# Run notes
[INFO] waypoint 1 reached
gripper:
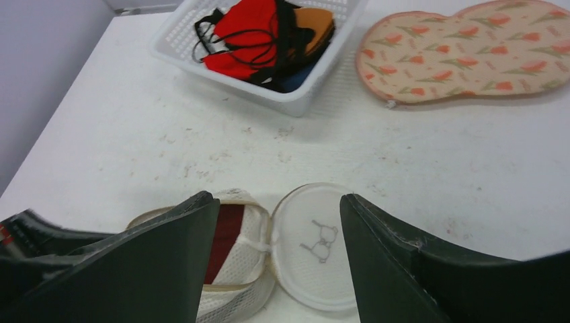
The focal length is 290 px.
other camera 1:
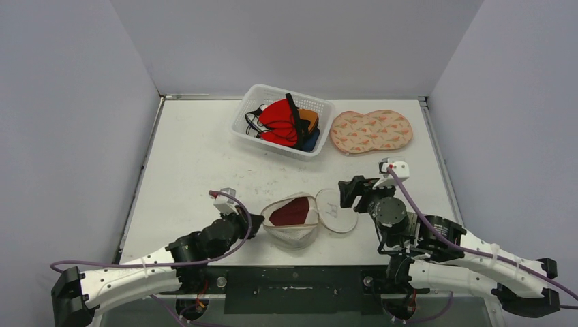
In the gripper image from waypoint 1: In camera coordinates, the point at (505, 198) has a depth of 38 cm.
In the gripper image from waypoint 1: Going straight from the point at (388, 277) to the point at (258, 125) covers 46 cm.
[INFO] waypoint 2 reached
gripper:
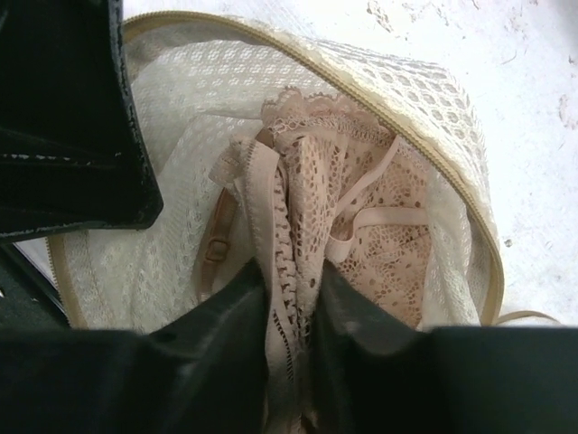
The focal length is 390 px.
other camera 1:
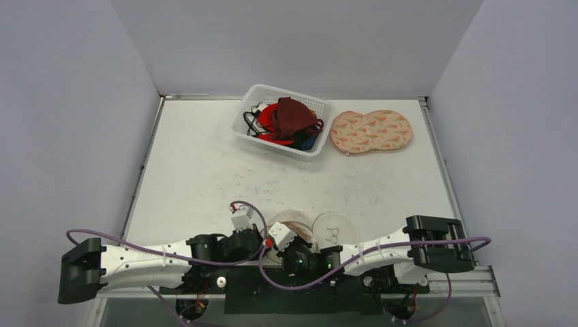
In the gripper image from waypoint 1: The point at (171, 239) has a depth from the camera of 9 cm.
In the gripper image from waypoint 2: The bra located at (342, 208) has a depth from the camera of 12 cm.
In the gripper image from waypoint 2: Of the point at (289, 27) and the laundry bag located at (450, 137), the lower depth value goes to the laundry bag located at (450, 137).
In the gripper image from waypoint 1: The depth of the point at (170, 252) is 9 cm.
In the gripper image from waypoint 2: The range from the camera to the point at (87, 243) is 14 cm.
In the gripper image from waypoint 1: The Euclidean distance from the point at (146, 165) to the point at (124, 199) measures 7 cm.
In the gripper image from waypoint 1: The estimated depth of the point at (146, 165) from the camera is 55 cm.
